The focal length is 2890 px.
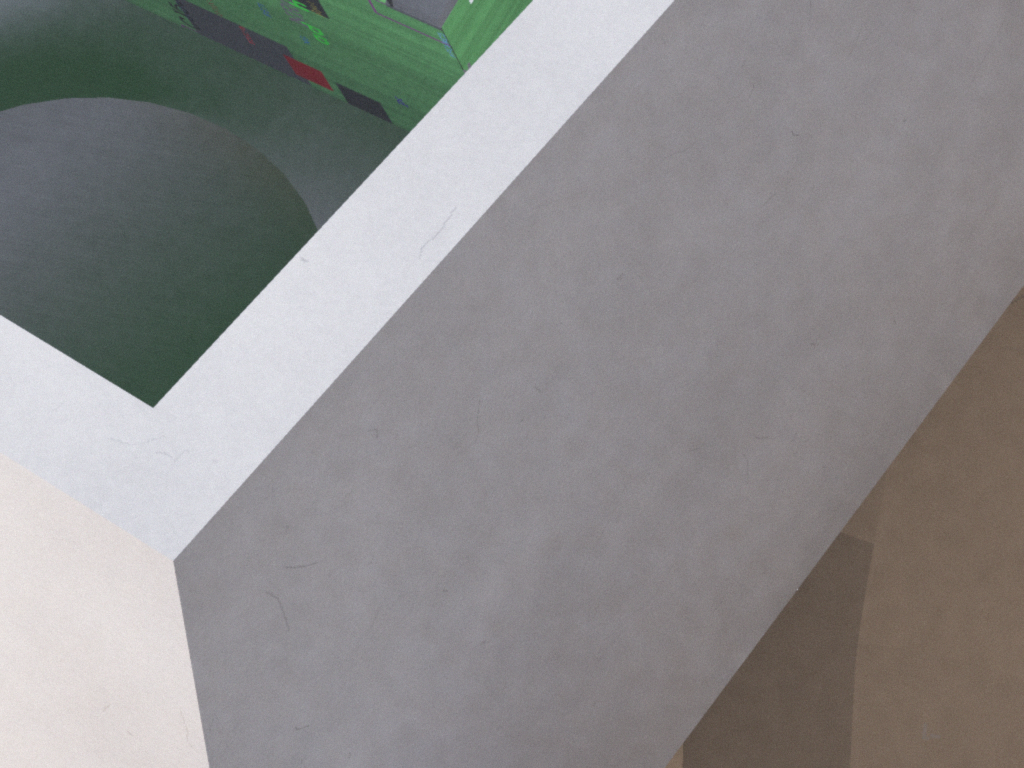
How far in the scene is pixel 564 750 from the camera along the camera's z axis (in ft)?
1.49

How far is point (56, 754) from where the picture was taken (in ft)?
1.17

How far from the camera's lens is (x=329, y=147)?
1.931 feet

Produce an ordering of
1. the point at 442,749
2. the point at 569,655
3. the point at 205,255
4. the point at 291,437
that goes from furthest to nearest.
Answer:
1. the point at 205,255
2. the point at 569,655
3. the point at 442,749
4. the point at 291,437

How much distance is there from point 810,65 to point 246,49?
12.0 centimetres

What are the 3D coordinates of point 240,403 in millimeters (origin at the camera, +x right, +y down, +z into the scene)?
(-28, 2, 300)

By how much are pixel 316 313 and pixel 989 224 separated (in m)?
0.25

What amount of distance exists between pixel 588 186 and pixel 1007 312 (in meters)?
0.26

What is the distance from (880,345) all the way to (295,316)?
8.48 inches

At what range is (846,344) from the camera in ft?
1.58

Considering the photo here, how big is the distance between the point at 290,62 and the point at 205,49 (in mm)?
138

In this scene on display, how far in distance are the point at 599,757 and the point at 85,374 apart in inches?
7.67

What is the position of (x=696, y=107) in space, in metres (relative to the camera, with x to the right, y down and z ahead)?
(0.023, -0.034, 0.357)

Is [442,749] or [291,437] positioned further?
[442,749]

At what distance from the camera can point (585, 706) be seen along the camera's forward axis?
1.486ft

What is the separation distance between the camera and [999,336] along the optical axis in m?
0.58

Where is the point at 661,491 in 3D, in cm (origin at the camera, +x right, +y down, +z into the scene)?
(2.2, 1.6, 43.0)

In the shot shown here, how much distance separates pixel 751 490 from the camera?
0.48m

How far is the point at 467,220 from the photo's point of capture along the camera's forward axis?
314 mm

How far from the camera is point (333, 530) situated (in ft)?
1.06

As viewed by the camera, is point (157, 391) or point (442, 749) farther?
point (157, 391)

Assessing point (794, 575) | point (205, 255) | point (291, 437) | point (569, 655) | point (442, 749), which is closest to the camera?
point (291, 437)
